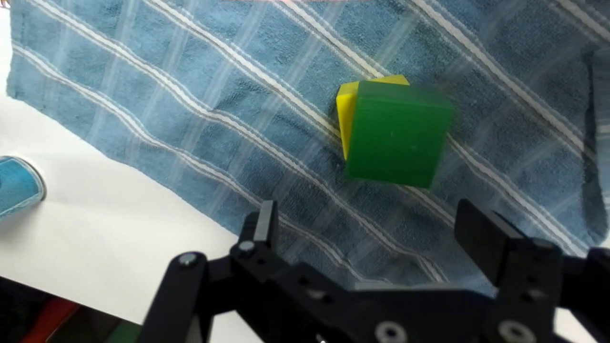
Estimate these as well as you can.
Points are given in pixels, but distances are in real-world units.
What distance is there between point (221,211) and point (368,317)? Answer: 294 mm.
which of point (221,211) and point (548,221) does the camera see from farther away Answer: Point (221,211).
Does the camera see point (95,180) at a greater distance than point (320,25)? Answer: Yes.
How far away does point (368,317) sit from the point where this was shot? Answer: 76 mm.
